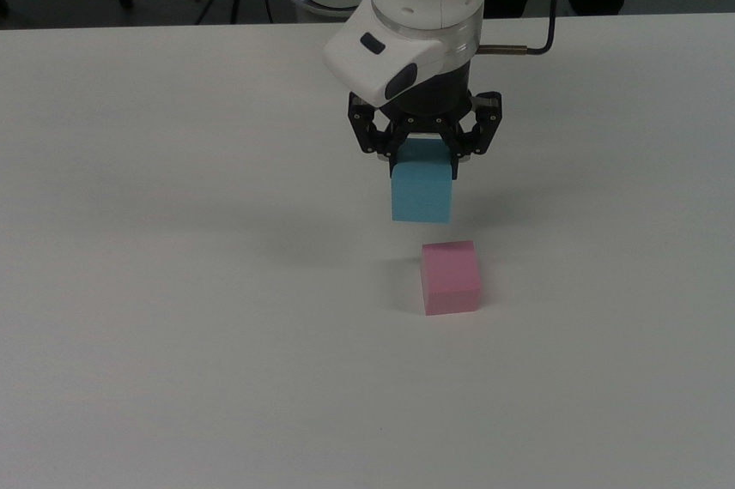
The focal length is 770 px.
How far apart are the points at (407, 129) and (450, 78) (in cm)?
8.8
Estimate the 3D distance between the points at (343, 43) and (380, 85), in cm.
4.9
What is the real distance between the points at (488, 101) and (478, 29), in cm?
10.2
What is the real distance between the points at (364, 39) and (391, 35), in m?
0.022
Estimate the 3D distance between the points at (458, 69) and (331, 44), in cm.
10.7
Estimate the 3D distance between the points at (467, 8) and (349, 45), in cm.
9.3
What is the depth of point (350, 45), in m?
0.581
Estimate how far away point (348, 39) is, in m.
0.583
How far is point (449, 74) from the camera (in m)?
0.620
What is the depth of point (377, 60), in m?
0.572
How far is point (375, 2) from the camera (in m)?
0.575
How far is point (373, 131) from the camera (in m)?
0.738
